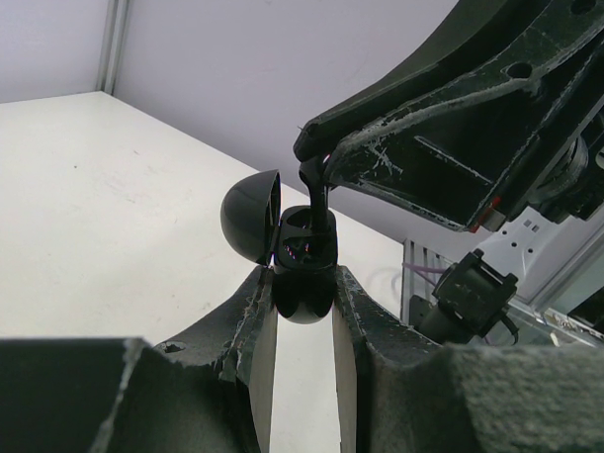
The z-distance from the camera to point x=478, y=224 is 7 inches.
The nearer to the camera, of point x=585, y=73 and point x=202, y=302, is point x=585, y=73.
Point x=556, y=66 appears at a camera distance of 5 inches.
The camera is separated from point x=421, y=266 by 28 inches.
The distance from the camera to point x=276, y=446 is 13 inches.
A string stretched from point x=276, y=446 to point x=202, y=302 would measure 7 inches.
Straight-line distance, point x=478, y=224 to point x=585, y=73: 3 inches.
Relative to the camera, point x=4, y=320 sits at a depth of 13 inches.
